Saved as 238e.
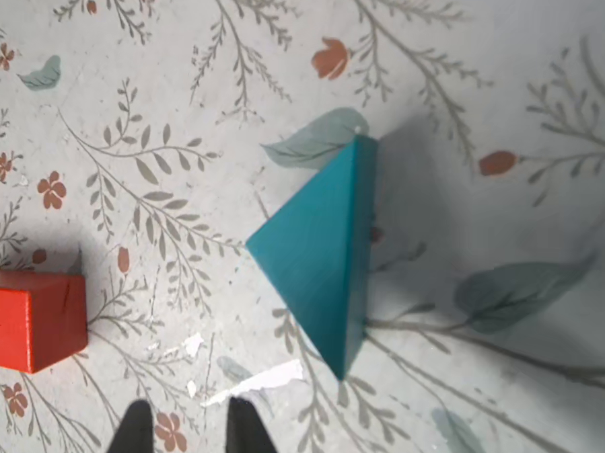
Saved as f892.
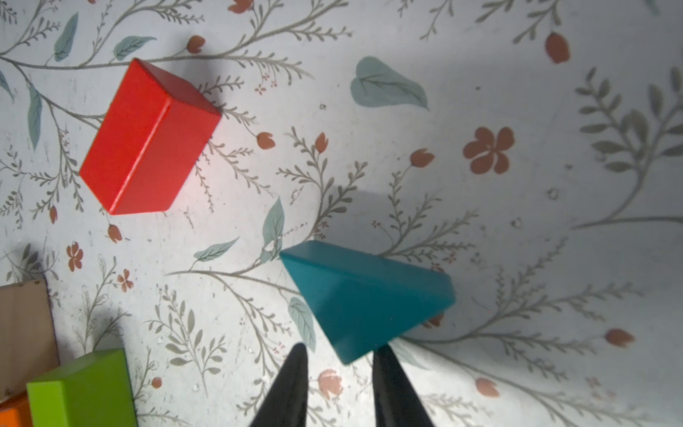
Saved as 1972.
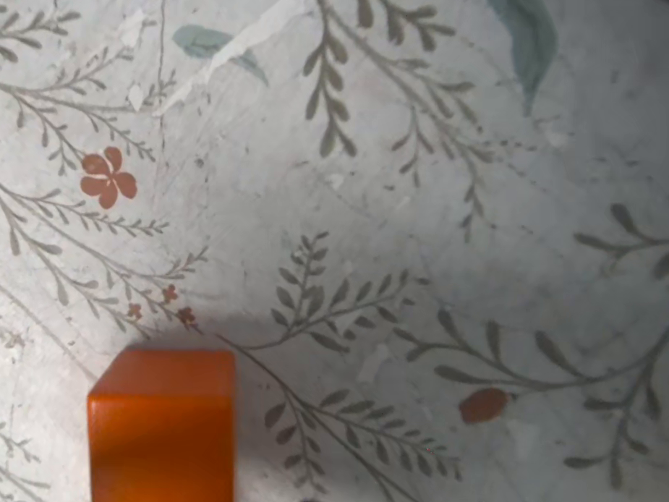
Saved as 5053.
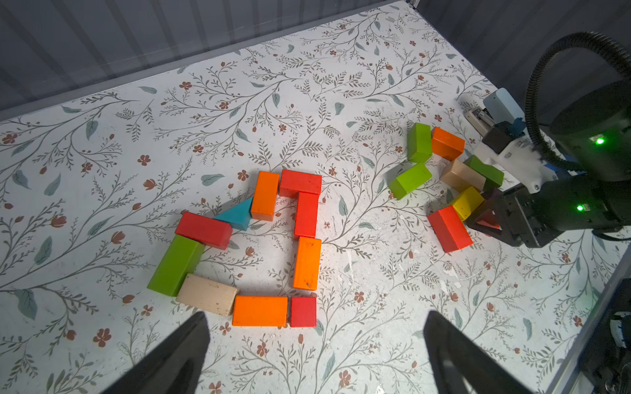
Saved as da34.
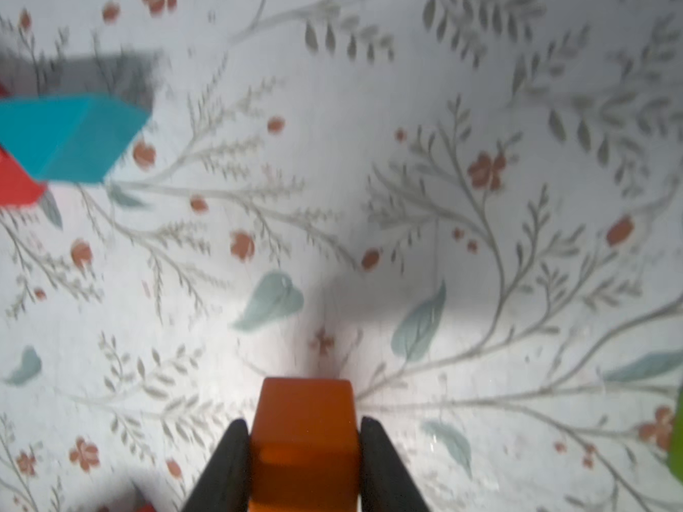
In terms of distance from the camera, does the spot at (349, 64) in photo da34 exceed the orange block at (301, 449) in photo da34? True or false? true
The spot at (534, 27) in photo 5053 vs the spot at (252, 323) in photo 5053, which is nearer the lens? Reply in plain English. The nearer to the camera, of the spot at (534, 27) in photo 5053 and the spot at (252, 323) in photo 5053, is the spot at (252, 323) in photo 5053.
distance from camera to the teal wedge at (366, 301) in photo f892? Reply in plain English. The distance from the camera to the teal wedge at (366, 301) in photo f892 is 3.4 inches.
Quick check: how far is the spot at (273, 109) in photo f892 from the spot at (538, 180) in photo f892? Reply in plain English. The real-world distance between the spot at (273, 109) in photo f892 and the spot at (538, 180) in photo f892 is approximately 4.2 inches.
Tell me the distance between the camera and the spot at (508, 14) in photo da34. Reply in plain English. The depth of the spot at (508, 14) in photo da34 is 4.8 inches.
